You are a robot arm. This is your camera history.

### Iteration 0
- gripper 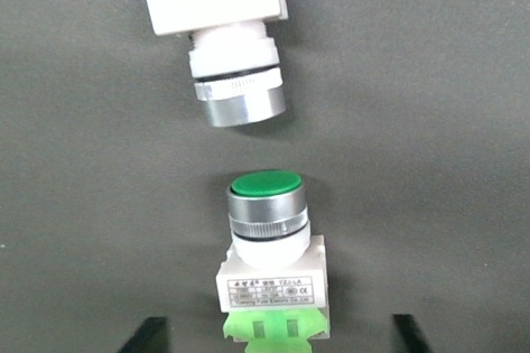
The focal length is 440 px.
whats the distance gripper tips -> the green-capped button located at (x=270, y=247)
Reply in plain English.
The gap between the jaw tips and the green-capped button located at (x=270, y=247) is about 42 mm.

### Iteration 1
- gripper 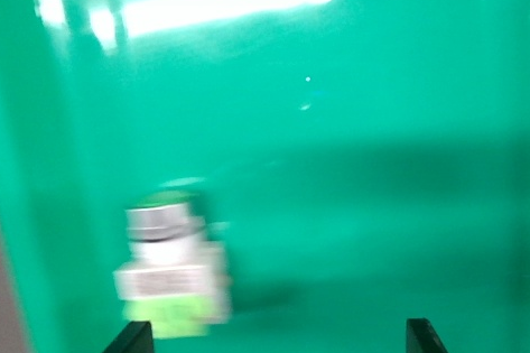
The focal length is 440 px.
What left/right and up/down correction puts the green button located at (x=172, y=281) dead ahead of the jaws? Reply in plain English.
Pointing the fingers straight at the green button located at (x=172, y=281) calls for a shift of 51 mm left and 17 mm up.
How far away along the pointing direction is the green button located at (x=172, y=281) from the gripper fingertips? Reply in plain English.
Moving straight along its axis, the tool tip reaches the level of the green button located at (x=172, y=281) after 29 mm.

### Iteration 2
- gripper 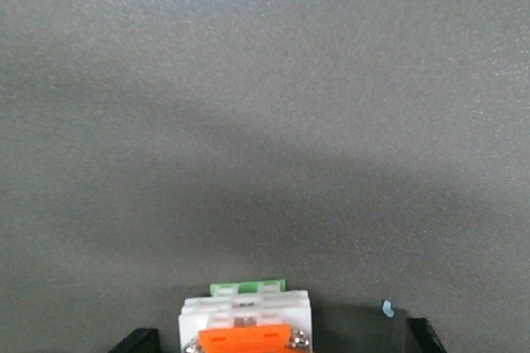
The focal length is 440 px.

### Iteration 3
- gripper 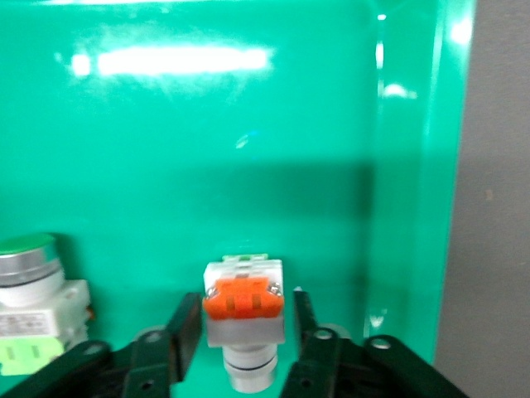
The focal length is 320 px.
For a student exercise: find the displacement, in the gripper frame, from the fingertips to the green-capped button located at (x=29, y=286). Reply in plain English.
Relative to the gripper's fingertips, the green-capped button located at (x=29, y=286) is positioned 102 mm left, 24 mm up and 13 mm back.
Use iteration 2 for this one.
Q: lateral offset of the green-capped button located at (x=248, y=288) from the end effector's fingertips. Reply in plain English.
I need to move sideways to line up with the green-capped button located at (x=248, y=288), and the move is 10 mm left.

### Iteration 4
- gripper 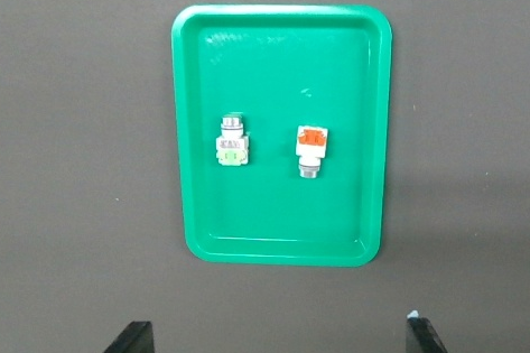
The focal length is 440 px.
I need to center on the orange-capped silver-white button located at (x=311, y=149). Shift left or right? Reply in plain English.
Relative to the end effector, the orange-capped silver-white button located at (x=311, y=149) falls on the right.
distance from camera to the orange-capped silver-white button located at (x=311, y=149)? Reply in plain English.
The camera is separated from the orange-capped silver-white button located at (x=311, y=149) by 563 mm.
